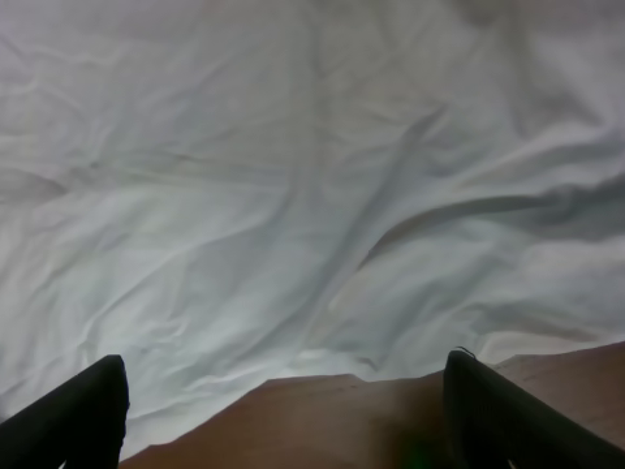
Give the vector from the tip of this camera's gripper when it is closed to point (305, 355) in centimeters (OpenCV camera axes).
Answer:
(0.2, 4.4, 18.1)

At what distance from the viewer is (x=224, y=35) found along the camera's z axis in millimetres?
217

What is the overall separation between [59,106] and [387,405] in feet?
0.927

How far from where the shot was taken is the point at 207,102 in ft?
0.759

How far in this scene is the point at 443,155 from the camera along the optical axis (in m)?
0.216

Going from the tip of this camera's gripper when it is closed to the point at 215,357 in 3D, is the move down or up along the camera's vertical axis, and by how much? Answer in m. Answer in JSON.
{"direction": "down", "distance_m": 0.052}

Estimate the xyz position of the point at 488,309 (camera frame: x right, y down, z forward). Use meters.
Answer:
(0.096, 0.041, 0.239)

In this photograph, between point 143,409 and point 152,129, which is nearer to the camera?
point 152,129

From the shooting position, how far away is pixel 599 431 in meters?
0.251

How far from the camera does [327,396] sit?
0.934 ft

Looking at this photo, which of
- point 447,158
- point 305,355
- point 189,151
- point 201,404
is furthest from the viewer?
point 201,404

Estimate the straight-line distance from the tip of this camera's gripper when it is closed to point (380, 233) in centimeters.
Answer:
15.3

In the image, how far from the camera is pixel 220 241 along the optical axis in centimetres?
25.9

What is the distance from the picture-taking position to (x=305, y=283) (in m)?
0.257

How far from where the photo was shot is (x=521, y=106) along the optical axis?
0.661 ft

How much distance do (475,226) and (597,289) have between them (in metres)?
0.068

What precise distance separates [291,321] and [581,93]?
193 mm

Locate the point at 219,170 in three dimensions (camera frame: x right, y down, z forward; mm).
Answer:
(-55, -38, 243)

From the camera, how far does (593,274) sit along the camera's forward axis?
22.2 centimetres

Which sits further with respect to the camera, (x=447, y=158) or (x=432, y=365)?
(x=432, y=365)

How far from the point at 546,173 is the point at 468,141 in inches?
1.56

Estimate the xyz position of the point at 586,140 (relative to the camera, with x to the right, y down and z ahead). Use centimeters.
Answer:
(12.5, -4.3, 20.1)

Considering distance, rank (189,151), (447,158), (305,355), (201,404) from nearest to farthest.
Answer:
(447,158) → (189,151) → (305,355) → (201,404)

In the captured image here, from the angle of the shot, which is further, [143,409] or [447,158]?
[143,409]

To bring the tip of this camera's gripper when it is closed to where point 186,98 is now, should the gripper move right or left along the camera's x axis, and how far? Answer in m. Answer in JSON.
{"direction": "left", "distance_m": 0.064}

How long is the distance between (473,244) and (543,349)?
2.88 inches

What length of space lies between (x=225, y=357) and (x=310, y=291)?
0.085 meters
